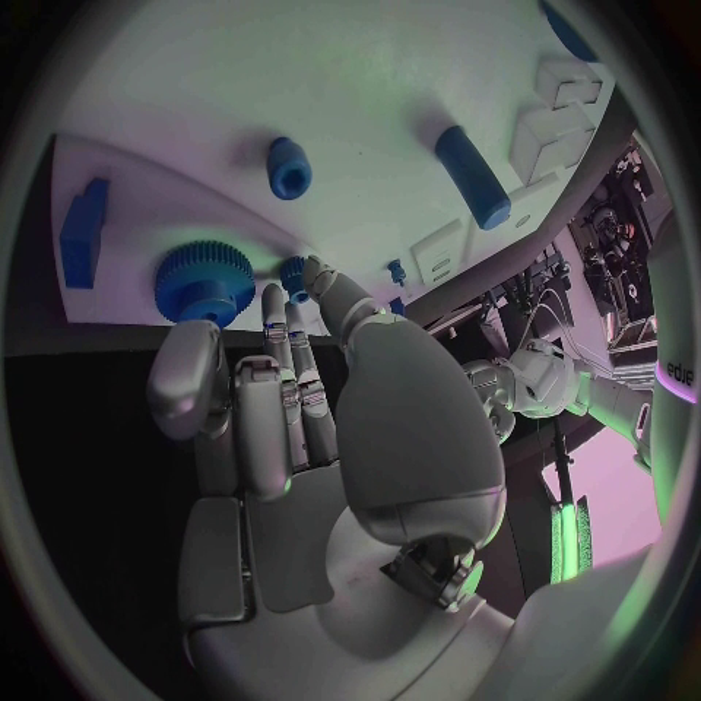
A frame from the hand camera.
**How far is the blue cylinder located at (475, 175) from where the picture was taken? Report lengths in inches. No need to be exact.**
2 inches

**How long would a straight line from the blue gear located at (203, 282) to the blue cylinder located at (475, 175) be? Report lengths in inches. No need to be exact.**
5 inches

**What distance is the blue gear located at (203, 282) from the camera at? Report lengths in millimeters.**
85 millimeters

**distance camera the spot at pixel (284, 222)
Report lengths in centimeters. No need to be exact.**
8 centimeters

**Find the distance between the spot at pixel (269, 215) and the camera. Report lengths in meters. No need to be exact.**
0.07 meters

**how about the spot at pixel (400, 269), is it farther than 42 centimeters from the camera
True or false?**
false

